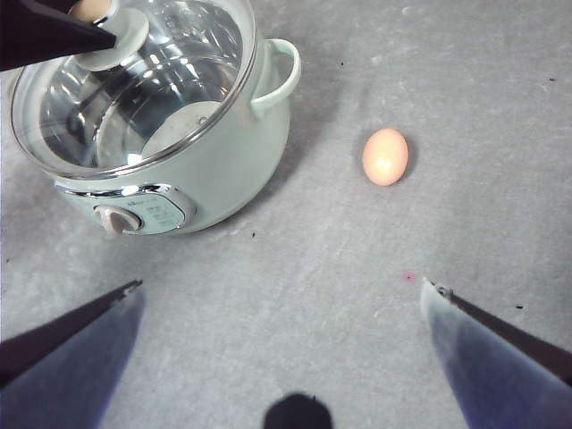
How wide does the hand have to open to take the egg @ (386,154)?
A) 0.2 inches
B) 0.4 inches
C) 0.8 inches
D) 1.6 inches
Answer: D
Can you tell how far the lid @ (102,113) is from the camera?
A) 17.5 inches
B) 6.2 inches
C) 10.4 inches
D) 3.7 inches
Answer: A
